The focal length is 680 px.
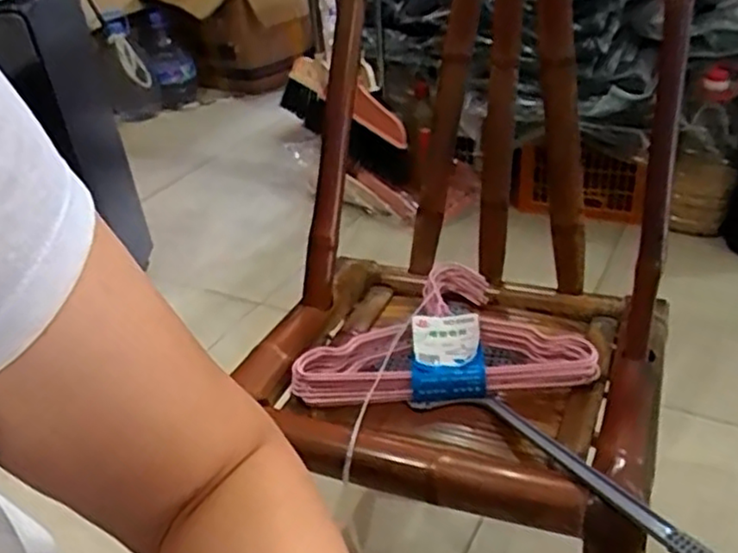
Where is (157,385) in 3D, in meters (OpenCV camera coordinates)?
(-0.081, 0.042, 0.268)

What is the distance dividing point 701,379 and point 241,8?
6.645 ft

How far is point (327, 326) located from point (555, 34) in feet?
1.316

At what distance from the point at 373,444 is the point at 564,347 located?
20.8 centimetres

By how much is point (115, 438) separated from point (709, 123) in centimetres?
145.8

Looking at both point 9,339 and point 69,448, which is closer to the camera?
point 9,339

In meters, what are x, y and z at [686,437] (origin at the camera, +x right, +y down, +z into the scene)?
(0.466, 0.236, 0.977)

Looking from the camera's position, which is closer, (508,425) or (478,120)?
(508,425)

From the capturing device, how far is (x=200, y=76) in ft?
8.718

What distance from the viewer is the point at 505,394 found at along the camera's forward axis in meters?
0.636

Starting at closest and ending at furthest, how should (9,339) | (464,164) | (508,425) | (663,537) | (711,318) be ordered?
(9,339) < (663,537) < (508,425) < (711,318) < (464,164)

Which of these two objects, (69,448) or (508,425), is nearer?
(69,448)

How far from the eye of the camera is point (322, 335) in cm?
77.5

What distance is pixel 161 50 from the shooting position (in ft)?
8.332

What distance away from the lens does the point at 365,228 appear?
1.627 m

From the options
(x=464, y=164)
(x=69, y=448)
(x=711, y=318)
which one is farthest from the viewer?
(x=464, y=164)

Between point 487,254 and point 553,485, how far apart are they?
33.6 centimetres

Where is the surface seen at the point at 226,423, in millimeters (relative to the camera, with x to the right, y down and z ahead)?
(-61, 63, 299)

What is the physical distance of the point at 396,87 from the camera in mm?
1707

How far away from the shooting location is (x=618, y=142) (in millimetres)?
1378

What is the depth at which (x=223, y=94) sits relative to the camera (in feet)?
8.628

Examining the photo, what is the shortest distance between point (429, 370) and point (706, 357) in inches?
31.04

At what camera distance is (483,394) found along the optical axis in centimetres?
64.1
